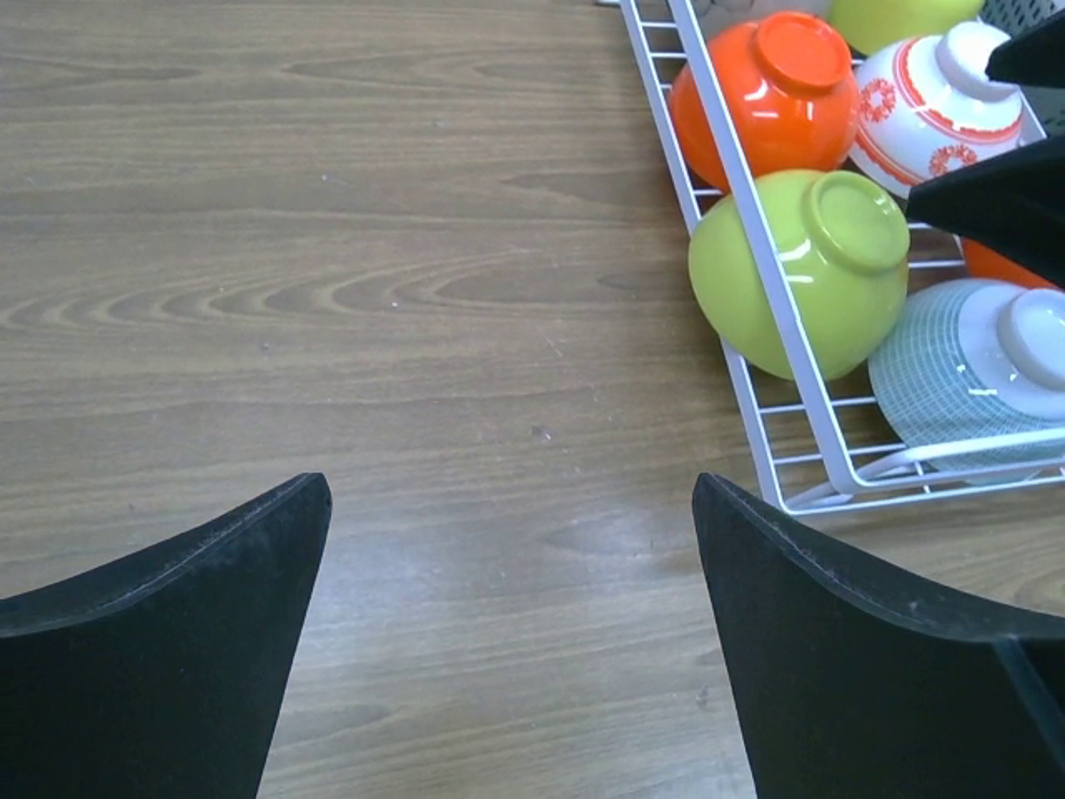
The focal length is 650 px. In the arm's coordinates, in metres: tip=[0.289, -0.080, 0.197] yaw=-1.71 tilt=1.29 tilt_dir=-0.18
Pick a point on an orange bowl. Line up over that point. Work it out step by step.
Orange bowl: at (786, 75)
Where the gripper would land: (465, 596)
Gap right in the image ≈ 0.145 m
Gap up in the image ≈ 0.245 m
Image right, in the arm's axes = (cos(yaw), sin(yaw)) = (cos(-1.71), sin(-1.71)) = (-0.139, -0.990)
Image up, in the arm's axes = (-sin(yaw), cos(yaw)) = (0.990, -0.139)
Move = gap right · image right + gap up · image up = 0.145 · (-0.139, -0.990) + 0.245 · (0.990, -0.139) = (0.222, -0.178) m
Goal = tip + move = (0.289, -0.080) + (0.222, -0.178) = (0.511, -0.258) m
Length of the move = √(0.222² + (-0.178)²) = 0.285 m
Lined up to begin with (within 0.02 m)? 0.285 ≥ 0.02, so no
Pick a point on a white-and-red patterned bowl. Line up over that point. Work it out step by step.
White-and-red patterned bowl: at (934, 115)
Where the gripper would land: (465, 596)
Gap right in the image ≈ 0.244 m
Gap up in the image ≈ 0.251 m
Image right, in the arm's axes = (cos(yaw), sin(yaw)) = (cos(-1.71), sin(-1.71)) = (-0.139, -0.990)
Image up, in the arm's axes = (-sin(yaw), cos(yaw)) = (0.990, -0.139)
Move = gap right · image right + gap up · image up = 0.244 · (-0.139, -0.990) + 0.251 · (0.990, -0.139) = (0.215, -0.276) m
Goal = tip + move = (0.289, -0.080) + (0.215, -0.276) = (0.504, -0.356) m
Length of the move = √(0.215² + (-0.276)²) = 0.350 m
Lined up to begin with (within 0.02 m)? 0.350 ≥ 0.02, so no
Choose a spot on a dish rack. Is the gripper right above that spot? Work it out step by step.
Dish rack: at (826, 450)
Where the gripper would land: (465, 596)
Gap right in the image ≈ 0.134 m
Gap up in the image ≈ 0.044 m
Image right, in the arm's axes = (cos(yaw), sin(yaw)) = (cos(-1.71), sin(-1.71)) = (-0.139, -0.990)
Image up, in the arm's axes = (-sin(yaw), cos(yaw)) = (0.990, -0.139)
Move = gap right · image right + gap up · image up = 0.134 · (-0.139, -0.990) + 0.044 · (0.990, -0.139) = (0.025, -0.139) m
Goal = tip + move = (0.289, -0.080) + (0.025, -0.139) = (0.314, -0.219) m
Length of the move = √(0.025² + (-0.139)²) = 0.141 m
Lined up (within 0.02 m)? 0.141 ≥ 0.02, so no
